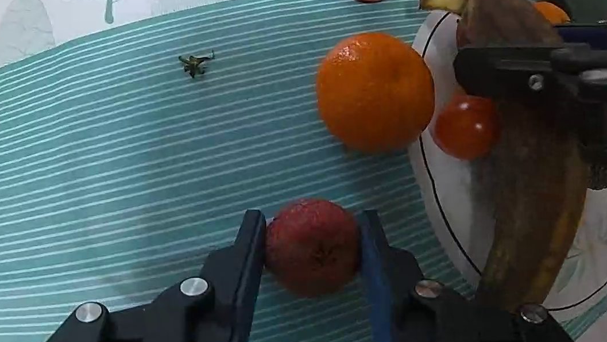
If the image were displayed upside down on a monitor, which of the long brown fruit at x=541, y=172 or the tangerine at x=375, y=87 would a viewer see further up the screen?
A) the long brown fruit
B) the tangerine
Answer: A
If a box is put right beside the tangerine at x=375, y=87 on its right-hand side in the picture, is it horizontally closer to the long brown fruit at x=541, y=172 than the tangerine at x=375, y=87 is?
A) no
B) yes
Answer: B
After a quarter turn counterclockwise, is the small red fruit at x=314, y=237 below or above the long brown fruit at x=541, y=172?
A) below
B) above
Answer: A
